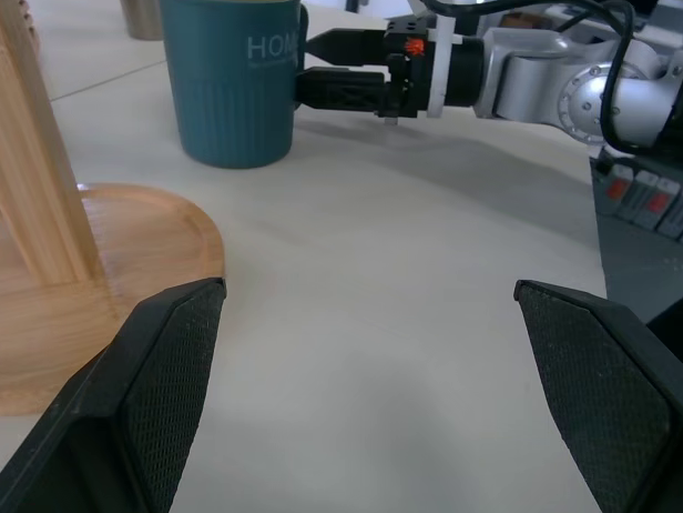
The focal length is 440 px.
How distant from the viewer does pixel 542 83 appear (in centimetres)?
28.0

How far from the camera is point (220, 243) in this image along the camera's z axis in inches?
7.99

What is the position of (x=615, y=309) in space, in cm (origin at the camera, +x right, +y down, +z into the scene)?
(4.8, 0.9, 7.6)

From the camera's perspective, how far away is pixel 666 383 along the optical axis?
61mm

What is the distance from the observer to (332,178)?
0.919ft

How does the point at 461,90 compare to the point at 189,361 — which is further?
the point at 461,90

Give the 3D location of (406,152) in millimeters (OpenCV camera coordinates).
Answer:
(47, -75, 317)

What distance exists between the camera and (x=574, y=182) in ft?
1.017

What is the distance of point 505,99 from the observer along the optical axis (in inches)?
11.65

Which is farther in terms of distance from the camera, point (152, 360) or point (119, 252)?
point (119, 252)

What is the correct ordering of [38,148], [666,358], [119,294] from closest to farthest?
1. [666,358]
2. [38,148]
3. [119,294]

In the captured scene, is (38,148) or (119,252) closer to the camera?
(38,148)

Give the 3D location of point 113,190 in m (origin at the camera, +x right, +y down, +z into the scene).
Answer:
(-0.119, -0.035, 0.227)

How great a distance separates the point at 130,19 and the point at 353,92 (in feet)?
1.003

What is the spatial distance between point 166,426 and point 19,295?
0.143m

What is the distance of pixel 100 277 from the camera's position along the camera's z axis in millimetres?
182

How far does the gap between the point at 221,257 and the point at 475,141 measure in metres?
0.235

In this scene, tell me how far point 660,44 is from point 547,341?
0.890 feet

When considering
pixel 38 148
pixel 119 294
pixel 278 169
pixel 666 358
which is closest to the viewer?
pixel 666 358

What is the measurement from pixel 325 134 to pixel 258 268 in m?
0.154

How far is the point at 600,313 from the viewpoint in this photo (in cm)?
7.5

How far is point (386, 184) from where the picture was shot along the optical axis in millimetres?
281

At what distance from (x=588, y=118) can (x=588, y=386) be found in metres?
0.254
